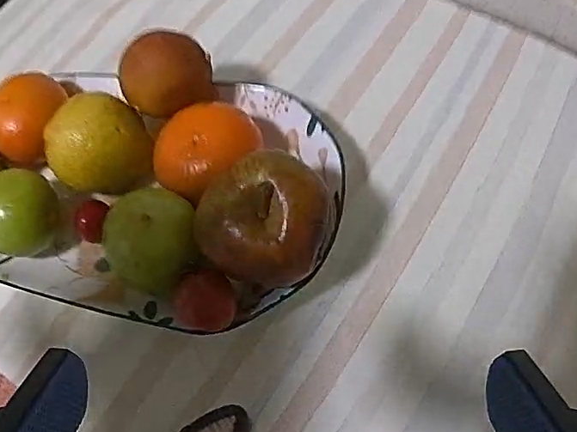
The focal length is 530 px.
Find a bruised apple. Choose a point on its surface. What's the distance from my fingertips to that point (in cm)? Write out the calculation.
Where the fingertips would meet: at (289, 355), depth ≈ 12.9 cm
Bruised apple: at (261, 216), depth ≈ 23.4 cm
Ahead = object depth - fingertip depth = 23.4 - 12.9 = 10.5 cm
Right of the fingertips ≈ -1.1 cm
Down from the fingertips ≈ -3.4 cm
Distance = √(ahead² + right² + down²) = √(10.5² + (-1.1)² + (-3.4)²) = 11.1 cm
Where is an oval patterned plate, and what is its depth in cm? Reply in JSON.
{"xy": [70, 274], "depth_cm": 30.0}
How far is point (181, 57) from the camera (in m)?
0.29
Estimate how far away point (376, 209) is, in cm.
31.0
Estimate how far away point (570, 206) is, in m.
0.29
